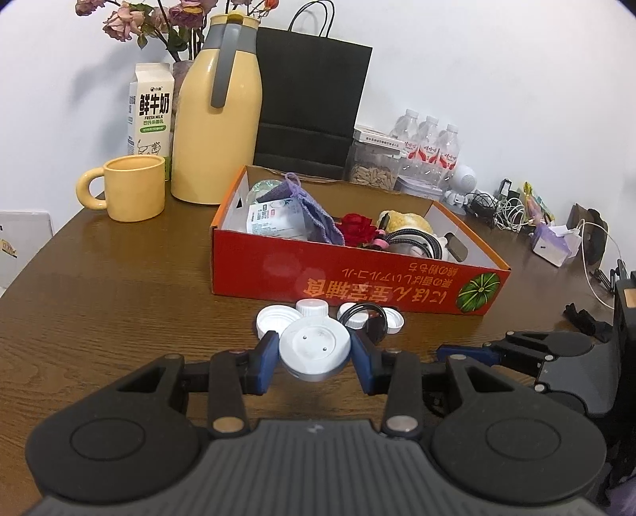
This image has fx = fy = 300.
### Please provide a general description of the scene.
A gripper with dark jaws and blue tips is positioned over a brown wooden table, with a round white object at its tips. Beyond it is an open red box filled with assorted items, including a red flower and a purple cloth. A yellow mug, a yellow pitcher, a carton, a black paper bag and several clear bottles stand farther back against a pale wall.

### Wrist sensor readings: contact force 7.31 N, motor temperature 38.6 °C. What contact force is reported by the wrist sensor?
The reported contact force is 7.31 N.

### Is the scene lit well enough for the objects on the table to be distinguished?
Yes, the scene is bright enough for the objects on the table to be distinguished clearly.

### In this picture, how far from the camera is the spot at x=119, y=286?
approximately 25.0 centimetres

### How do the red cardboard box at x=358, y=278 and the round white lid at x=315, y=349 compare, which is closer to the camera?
the round white lid

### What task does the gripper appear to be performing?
Grasping a round white object

